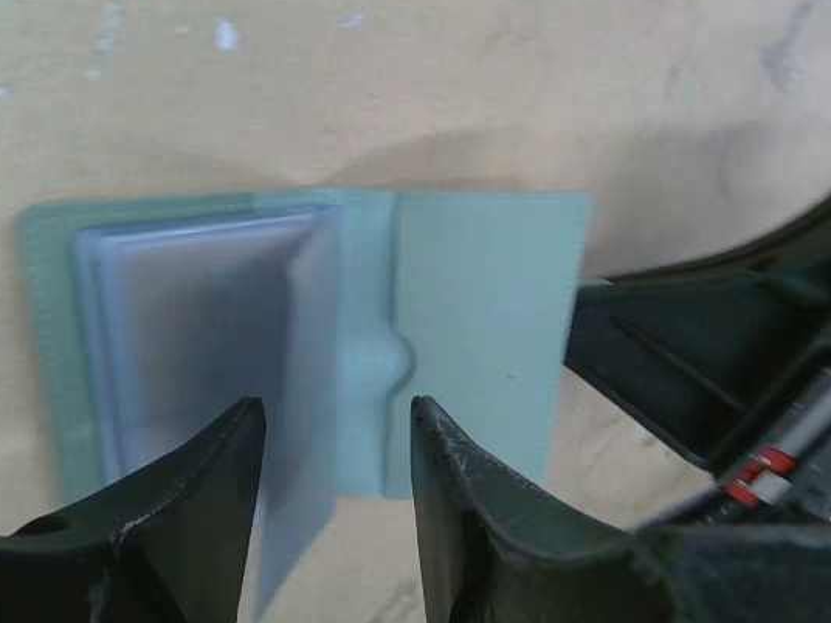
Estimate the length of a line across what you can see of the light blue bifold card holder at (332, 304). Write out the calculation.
Real span ≈ 15.0 cm
Edge pixels: (50, 413), (555, 386)
Span in the image = √((555 - 50)² + (413 - 386)²) = 506 px
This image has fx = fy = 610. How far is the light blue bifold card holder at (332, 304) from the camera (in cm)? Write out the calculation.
Depth = focal length × real span / span in the image = 610 × 15.0 / 506 = 18.1 cm
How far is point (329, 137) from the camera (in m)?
0.172
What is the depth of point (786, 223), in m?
0.200
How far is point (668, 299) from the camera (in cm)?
19.4
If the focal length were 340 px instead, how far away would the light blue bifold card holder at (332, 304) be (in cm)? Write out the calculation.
Depth = focal length × real span / span in the image = 340 × 15.0 / 506 = 10.1 cm
